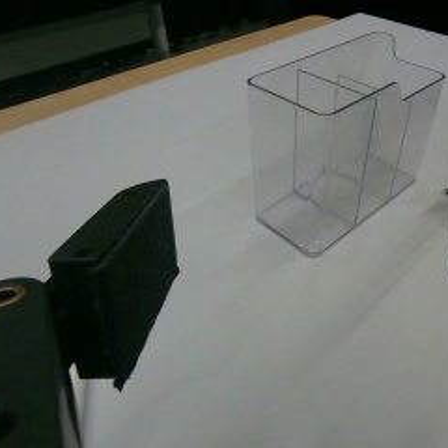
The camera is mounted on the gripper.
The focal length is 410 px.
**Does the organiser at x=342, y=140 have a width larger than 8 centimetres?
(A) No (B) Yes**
(B)

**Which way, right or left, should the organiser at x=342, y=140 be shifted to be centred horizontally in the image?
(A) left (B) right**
(A)

